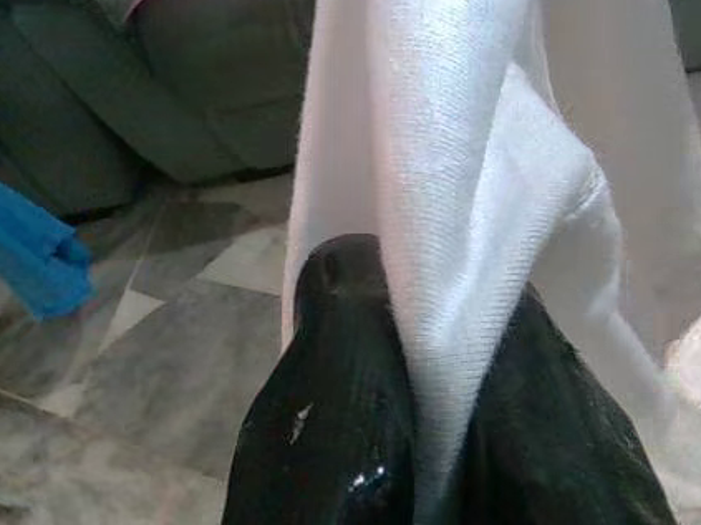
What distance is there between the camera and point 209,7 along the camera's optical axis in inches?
35.34

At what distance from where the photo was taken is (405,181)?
68 mm

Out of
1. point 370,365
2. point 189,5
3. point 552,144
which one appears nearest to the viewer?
point 370,365

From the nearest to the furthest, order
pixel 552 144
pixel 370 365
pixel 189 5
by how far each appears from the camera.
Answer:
pixel 370 365 → pixel 552 144 → pixel 189 5

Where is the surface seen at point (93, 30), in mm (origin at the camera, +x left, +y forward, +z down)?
(370, 962, -335)

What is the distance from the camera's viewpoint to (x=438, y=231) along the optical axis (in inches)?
2.59

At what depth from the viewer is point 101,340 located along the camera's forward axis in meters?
1.161

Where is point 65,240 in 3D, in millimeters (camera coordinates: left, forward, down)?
(447, 1062, -35)

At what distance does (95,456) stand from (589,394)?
3.557 ft

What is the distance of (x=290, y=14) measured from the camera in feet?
2.955

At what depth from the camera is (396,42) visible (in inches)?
2.84

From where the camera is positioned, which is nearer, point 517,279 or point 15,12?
point 517,279

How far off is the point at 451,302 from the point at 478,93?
0.077ft

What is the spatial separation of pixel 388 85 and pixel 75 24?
3.350ft

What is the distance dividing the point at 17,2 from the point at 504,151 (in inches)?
41.36

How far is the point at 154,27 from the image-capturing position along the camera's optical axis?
92.1 centimetres

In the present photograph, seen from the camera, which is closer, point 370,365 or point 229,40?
point 370,365

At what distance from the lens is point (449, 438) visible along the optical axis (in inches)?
2.48

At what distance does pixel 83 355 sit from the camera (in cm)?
115.5

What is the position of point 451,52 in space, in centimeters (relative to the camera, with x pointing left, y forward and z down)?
(-1.1, 7.1, -2.3)

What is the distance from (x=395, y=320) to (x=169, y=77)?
1016 mm

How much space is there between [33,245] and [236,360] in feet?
1.129
